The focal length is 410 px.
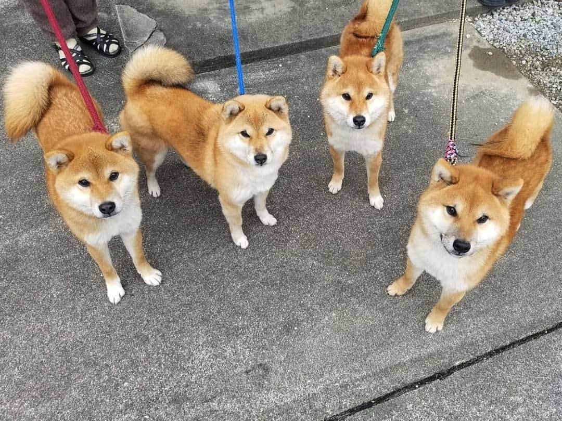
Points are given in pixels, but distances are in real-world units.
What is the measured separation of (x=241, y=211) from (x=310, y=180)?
0.79 metres

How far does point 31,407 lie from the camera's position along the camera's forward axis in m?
2.29

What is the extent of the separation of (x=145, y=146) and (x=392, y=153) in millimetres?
2088

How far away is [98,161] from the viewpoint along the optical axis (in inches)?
82.0

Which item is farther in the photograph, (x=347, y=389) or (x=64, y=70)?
(x=64, y=70)

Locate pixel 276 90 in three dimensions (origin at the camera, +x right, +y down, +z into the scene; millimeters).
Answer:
(-49, -1200, 4078)

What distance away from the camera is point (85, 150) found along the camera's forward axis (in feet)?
6.93

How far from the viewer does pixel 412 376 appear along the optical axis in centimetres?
241

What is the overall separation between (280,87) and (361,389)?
2911mm

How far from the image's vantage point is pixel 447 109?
3945mm

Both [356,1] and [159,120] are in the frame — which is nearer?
[159,120]

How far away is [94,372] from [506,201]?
246 cm

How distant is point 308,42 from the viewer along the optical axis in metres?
4.47

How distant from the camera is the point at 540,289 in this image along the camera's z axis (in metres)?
2.76

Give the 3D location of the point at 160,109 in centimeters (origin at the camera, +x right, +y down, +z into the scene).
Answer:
(-82, -68, 276)

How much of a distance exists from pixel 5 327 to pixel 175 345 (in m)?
1.09

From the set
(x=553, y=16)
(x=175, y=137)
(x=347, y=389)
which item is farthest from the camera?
(x=553, y=16)

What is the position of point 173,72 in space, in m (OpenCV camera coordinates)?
(-0.74, -0.94, 2.79)

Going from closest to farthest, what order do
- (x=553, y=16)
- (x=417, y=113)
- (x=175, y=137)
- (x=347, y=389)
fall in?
(x=347, y=389) < (x=175, y=137) < (x=417, y=113) < (x=553, y=16)

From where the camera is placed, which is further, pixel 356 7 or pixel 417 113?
pixel 356 7

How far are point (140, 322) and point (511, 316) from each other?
240cm

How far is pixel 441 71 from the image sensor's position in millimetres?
4281

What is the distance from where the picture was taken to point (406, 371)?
2.43 meters
